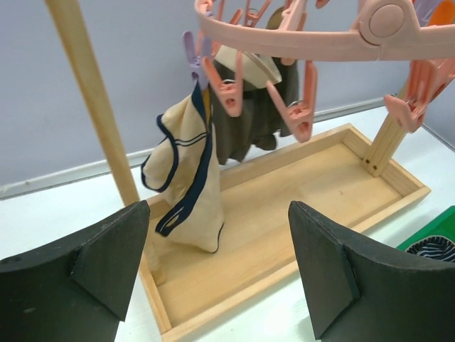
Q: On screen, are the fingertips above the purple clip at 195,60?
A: No
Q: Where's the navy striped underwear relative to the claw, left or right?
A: Right
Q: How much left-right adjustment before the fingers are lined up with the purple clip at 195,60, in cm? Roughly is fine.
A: 3 centimetres left
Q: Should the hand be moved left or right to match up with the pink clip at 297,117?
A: Right
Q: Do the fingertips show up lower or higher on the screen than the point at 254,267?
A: Higher
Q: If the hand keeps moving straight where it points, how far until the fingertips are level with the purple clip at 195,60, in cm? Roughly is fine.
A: 19 centimetres
